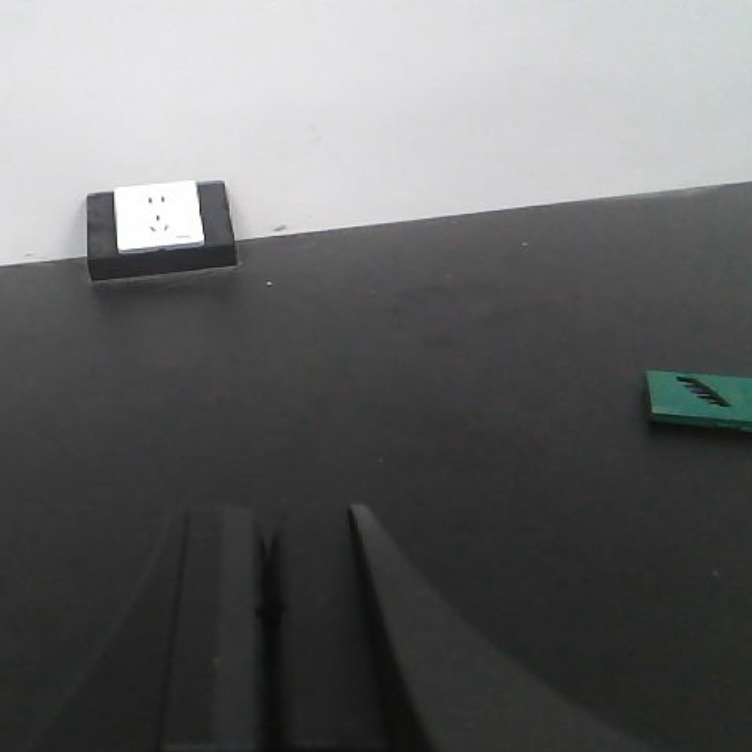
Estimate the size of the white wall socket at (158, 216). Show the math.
True span: about 8.2 cm
Edge pixels: (116, 220), (200, 213)
Span in the image = sqrt((200 - 116)^2 + (220 - 213)^2) = 84 px
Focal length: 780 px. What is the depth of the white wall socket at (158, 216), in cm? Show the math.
Depth = focal length * true span / span in the image = 780 * 8.2 / 84 = 76.1 cm
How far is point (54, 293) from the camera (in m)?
0.672
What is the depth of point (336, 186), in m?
0.873
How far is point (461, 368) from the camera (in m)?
0.505
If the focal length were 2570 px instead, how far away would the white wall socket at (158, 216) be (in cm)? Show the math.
Depth = focal length * true span / span in the image = 2570 * 8.2 / 84 = 250.9 cm
